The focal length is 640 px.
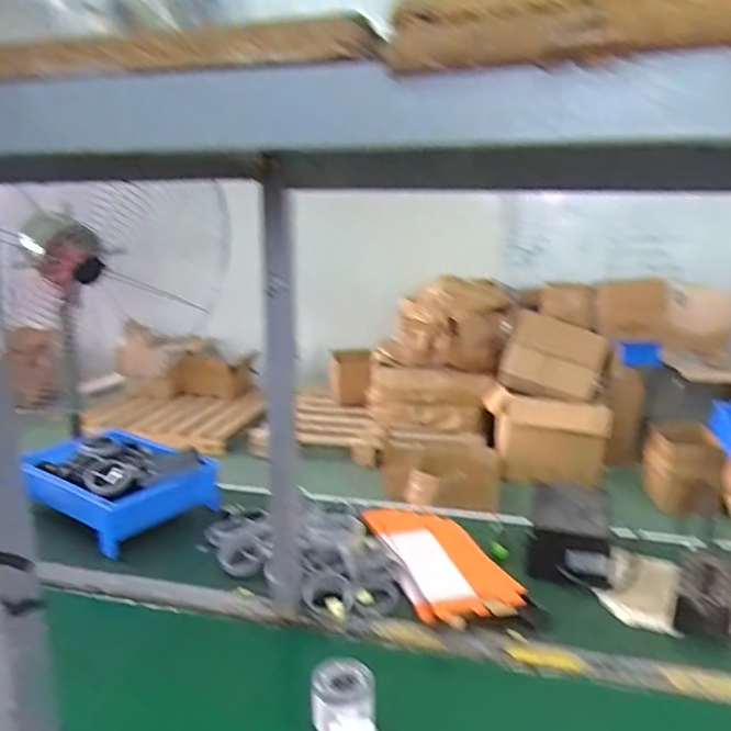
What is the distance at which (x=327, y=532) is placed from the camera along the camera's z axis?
2.975ft

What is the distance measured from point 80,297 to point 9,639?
50.51 inches

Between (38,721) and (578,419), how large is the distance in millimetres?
2616

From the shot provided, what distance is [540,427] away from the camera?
2804 mm

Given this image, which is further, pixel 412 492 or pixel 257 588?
pixel 412 492

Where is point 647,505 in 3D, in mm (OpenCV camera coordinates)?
(1165, 579, 2649)

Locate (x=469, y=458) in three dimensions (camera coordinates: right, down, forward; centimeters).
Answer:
(43.1, 38.5, 265.7)

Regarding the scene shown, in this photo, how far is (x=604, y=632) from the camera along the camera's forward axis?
797mm

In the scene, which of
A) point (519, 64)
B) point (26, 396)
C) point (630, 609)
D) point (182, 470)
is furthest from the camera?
point (26, 396)

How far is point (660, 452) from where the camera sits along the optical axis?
8.524ft

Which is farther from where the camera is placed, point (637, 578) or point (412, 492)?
point (412, 492)

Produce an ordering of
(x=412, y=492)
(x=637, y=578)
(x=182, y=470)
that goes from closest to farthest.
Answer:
(x=637, y=578)
(x=182, y=470)
(x=412, y=492)

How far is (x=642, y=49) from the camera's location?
0.221 m

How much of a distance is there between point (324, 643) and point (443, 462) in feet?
6.163

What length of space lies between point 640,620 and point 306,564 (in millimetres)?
428

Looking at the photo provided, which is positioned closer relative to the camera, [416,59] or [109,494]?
[416,59]

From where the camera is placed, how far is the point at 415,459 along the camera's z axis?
107.58 inches

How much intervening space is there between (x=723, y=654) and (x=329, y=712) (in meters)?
0.465

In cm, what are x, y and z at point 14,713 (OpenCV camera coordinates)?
(-19.0, 18.8, 34.6)

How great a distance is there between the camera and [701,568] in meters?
0.792

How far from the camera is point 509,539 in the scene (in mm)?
996

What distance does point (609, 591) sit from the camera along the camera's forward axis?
2.819 feet

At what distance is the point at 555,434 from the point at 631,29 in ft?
8.867
